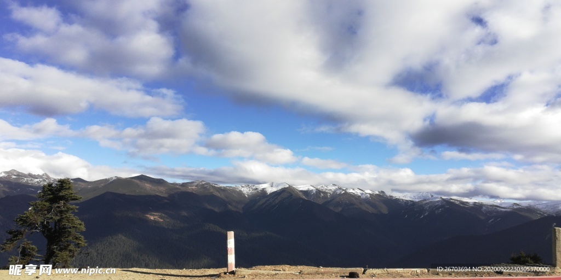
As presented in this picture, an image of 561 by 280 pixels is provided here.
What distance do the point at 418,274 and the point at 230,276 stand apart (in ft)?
32.3

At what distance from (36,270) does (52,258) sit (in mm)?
8633

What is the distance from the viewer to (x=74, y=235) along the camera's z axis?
28.4 metres

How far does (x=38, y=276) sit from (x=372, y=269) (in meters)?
17.3

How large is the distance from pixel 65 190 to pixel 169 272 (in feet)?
51.8

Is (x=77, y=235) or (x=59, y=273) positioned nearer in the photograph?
(x=59, y=273)

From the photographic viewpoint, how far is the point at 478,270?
19125mm

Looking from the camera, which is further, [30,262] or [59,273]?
[30,262]

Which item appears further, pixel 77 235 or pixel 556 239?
pixel 77 235

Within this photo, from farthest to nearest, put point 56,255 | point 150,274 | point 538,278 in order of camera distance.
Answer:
point 56,255 > point 150,274 > point 538,278

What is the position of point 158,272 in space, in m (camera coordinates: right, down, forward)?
(-7.48, 8.11, 20.56)

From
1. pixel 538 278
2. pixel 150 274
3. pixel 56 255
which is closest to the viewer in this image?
pixel 538 278

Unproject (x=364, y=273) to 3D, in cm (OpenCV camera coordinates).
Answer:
(441, 705, 1780)

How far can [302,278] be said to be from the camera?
16109 millimetres

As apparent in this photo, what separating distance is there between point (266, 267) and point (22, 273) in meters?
13.6

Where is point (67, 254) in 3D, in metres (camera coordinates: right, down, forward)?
(-17.38, 9.30, 27.44)

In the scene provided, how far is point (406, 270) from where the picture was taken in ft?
59.8

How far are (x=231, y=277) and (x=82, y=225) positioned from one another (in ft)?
65.5

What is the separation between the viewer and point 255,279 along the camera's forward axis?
51.4ft

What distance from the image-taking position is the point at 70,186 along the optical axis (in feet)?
99.7

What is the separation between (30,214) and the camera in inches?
1029

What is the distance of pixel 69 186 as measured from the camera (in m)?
30.2

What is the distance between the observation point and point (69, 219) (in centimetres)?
2830
